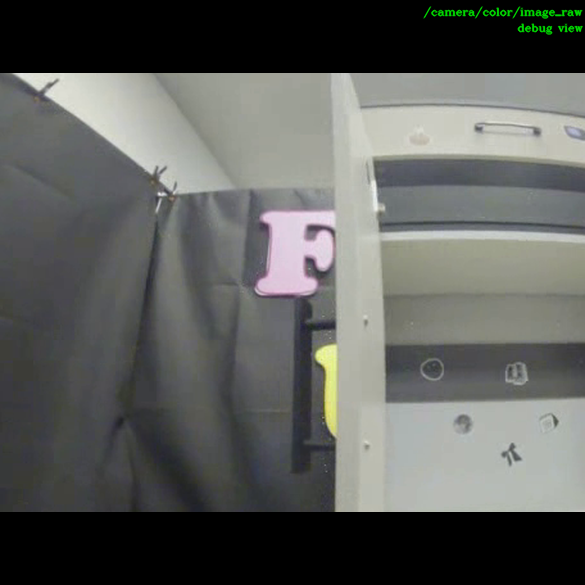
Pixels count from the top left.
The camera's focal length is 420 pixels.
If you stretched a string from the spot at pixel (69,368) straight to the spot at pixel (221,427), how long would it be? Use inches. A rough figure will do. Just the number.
17
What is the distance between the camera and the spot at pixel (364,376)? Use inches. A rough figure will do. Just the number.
11
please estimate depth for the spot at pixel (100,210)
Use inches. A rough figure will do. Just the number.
45
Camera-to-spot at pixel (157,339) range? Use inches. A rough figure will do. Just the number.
45
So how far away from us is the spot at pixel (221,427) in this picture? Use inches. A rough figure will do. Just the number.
40
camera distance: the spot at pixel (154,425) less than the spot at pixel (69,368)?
No
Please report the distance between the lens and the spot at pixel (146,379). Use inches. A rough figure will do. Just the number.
43
